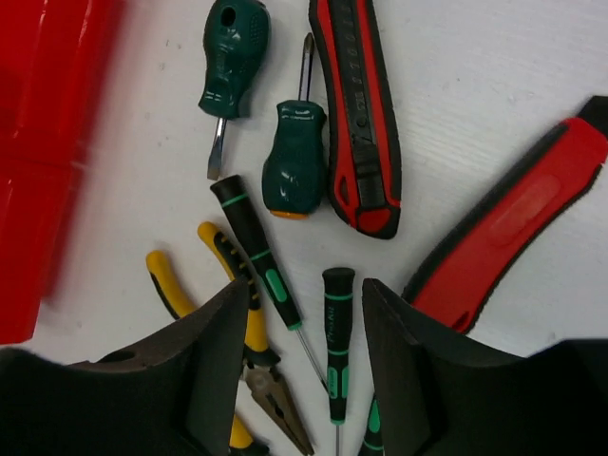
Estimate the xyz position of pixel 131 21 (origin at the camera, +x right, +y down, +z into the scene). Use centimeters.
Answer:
(-10.5, -12.4, 21.9)

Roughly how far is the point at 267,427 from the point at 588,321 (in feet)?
0.66

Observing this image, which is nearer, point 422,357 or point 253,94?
point 422,357

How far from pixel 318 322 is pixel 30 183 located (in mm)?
179

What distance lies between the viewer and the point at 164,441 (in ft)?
0.21

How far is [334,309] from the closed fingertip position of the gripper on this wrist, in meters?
0.07

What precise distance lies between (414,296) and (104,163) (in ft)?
0.68

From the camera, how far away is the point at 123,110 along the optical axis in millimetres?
229

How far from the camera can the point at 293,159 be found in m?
0.19

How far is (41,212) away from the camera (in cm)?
21.1

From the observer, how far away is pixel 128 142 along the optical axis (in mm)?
231

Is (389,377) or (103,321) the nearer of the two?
(389,377)

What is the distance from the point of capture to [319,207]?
216mm

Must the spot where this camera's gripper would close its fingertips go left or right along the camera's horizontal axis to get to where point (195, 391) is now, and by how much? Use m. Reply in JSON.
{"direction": "left", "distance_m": 0.022}

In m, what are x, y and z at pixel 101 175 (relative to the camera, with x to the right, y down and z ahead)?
(-0.133, -0.036, 0.238)

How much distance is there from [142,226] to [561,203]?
0.24 m

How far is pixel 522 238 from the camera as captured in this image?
0.18 meters

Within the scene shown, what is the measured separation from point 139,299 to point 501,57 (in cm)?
25.7

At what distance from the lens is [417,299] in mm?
195

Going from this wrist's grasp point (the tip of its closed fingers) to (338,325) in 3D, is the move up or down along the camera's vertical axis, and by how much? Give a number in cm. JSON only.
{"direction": "down", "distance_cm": 3.0}

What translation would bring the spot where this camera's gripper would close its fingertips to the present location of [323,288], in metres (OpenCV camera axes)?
(0.011, 0.011, 0.075)

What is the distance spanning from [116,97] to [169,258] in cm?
10.5

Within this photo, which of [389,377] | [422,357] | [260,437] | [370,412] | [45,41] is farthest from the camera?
[260,437]

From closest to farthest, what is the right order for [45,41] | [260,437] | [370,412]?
[45,41], [370,412], [260,437]

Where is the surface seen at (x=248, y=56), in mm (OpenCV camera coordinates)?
(-30, -87, 185)

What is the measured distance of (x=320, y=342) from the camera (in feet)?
0.75

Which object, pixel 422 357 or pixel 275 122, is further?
pixel 275 122
